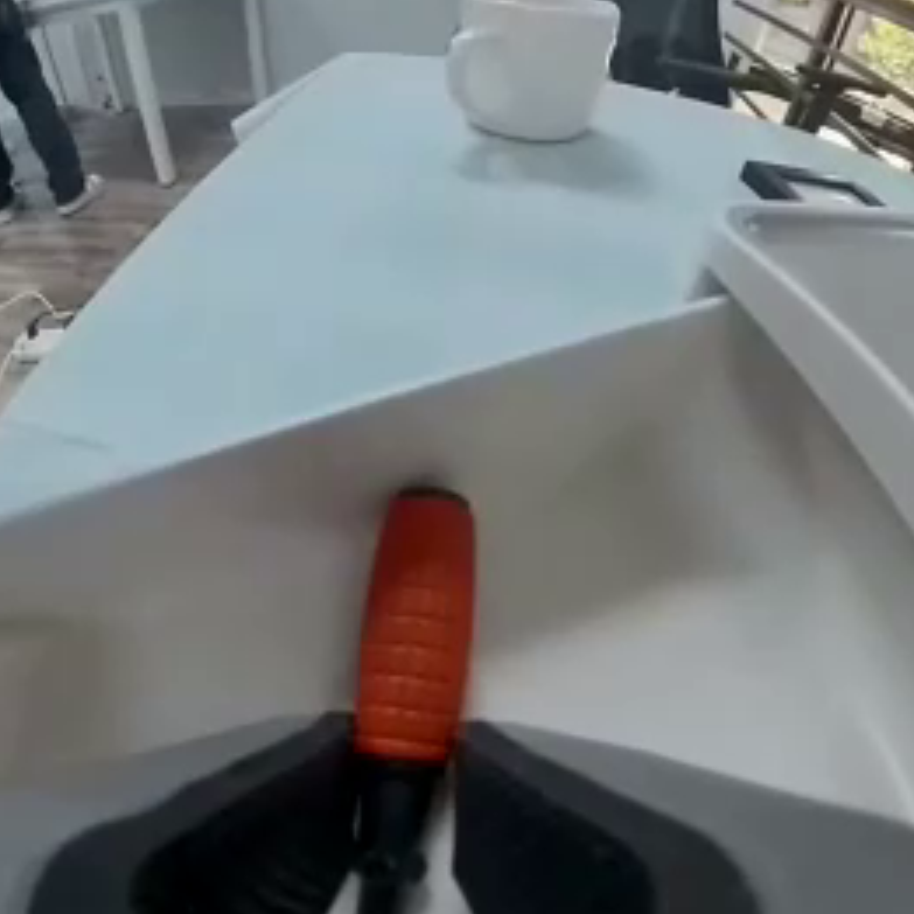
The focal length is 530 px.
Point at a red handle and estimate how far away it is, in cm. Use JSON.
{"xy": [414, 649], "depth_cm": 10.9}
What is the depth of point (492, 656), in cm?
12.4
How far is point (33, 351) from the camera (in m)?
1.21
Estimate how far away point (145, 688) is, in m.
0.12
